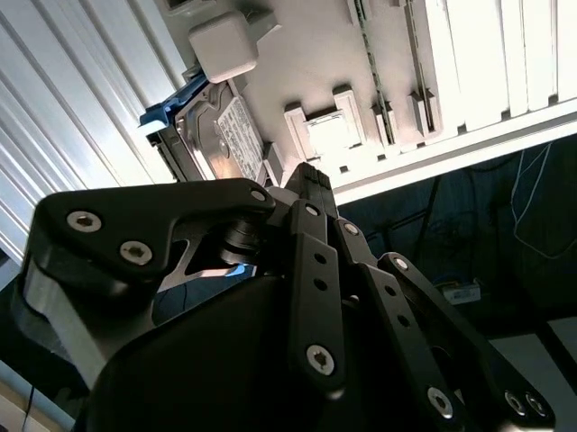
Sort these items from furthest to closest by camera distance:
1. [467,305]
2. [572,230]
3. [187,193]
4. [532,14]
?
[467,305]
[572,230]
[532,14]
[187,193]

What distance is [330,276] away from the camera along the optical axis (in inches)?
3.55

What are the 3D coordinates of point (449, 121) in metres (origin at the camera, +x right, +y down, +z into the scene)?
(0.156, -0.090, 0.341)

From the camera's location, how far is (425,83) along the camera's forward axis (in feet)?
1.02

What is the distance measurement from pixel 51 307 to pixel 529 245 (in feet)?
5.50

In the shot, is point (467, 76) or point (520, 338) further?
point (520, 338)

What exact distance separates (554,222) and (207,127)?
61.03 inches

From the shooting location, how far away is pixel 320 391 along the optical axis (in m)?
0.06

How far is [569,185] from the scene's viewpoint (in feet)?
4.14

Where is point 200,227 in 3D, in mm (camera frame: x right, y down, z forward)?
(-24, 4, 98)

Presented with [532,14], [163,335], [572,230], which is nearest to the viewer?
[163,335]

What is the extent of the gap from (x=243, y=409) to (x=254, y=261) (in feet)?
0.19

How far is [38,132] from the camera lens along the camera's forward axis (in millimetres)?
372

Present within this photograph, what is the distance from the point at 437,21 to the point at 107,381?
341 millimetres

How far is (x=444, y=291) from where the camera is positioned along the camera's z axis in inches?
60.05

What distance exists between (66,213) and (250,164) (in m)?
0.22

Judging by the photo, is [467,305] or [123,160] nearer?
[123,160]

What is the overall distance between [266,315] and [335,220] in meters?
0.06

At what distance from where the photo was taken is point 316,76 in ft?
1.04

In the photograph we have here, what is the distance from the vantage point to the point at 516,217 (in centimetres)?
133.8

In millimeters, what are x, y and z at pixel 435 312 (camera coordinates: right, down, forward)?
(43, 29, 103)

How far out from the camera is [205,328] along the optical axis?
0.230 ft

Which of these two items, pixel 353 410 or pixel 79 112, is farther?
pixel 79 112
